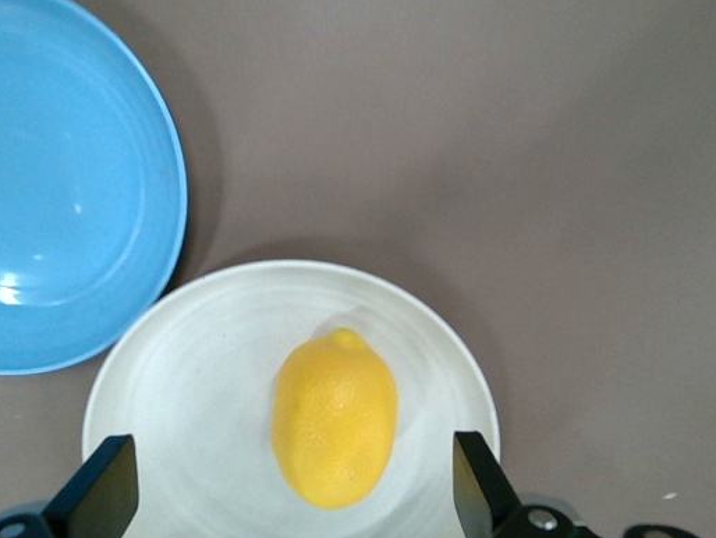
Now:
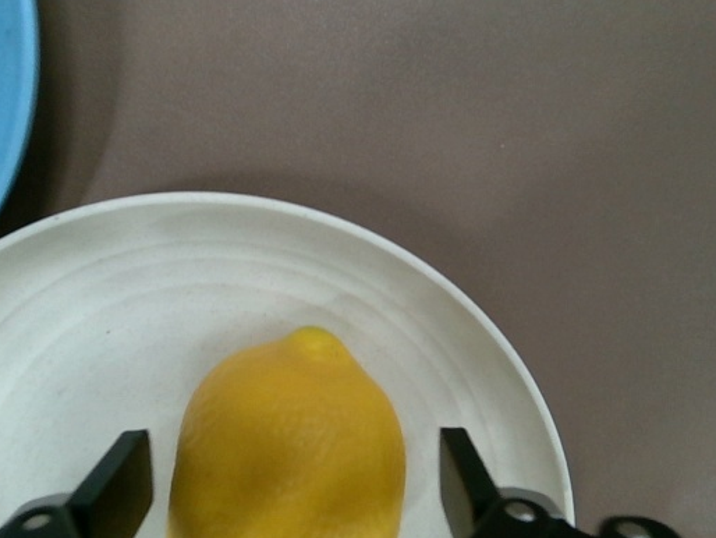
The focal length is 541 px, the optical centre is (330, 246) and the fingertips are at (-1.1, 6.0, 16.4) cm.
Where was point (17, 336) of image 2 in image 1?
[174, 341]
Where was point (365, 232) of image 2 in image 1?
[371, 275]
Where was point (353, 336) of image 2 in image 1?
[367, 330]
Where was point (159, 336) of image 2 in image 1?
[254, 336]
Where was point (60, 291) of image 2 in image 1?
[198, 315]
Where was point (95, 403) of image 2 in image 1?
[218, 376]
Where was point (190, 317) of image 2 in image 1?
[271, 324]
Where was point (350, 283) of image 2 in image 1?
[364, 300]
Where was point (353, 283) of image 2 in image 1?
[365, 300]
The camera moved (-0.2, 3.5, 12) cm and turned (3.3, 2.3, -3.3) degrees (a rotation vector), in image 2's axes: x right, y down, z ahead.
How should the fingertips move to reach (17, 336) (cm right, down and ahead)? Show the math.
Same point in image 1: (174, 341)
Lens distortion: small
With the camera's turn undone = (174, 341) rotated by (-3.3, -2.3, 3.3) degrees = (142, 365)
Disparity in x = 142 - 17 = 125 px
Pixels from centre = 142 - 330 = -188 px
Depth = (focal length * move right - pixels from centre * move ahead) / disparity = (541 * (-0.2) - (-188) * 12) / 125 = (-108.2 - (-2256)) / 125 = 2147.8 / 125 = 17.2 cm
Right of the camera ≈ -10.1 cm
Down from the camera ≈ 2.9 cm
Offset = (right, down, depth) - fingertips = (-10.1, 2.9, 17.2) - (-1.1, 6.0, 16.4) = (-9.0, -3.1, 0.8) cm
Between the fingers? no
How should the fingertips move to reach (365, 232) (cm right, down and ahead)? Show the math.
Same point in image 1: (371, 275)
Lens distortion: small
With the camera's turn undone = (371, 275) rotated by (-3.3, -2.3, 3.3) degrees = (347, 308)
Disparity in y = 308 - 232 = 76 px
Pixels from centre = 308 - 246 = 62 px
Depth = (focal length * move down - pixels from centre * move ahead) / disparity = (541 * 3.5 - 62 * 12) / 76 = (1893.5 - 744) / 76 = 1149.5 / 76 = 15.1 cm
Right of the camera = (x - centre x) * depth / focal length = (365 - 330) * 15.1 / 541 = 1.0 cm
Down from the camera = (y - centre y) * depth / focal length = (232 - 246) * 15.1 / 541 = -0.4 cm
Offset = (right, down, depth) - fingertips = (1.0, -0.4, 15.1) - (-1.1, 6.0, 16.4) = (2.1, -6.4, -1.3) cm
Between the fingers? no
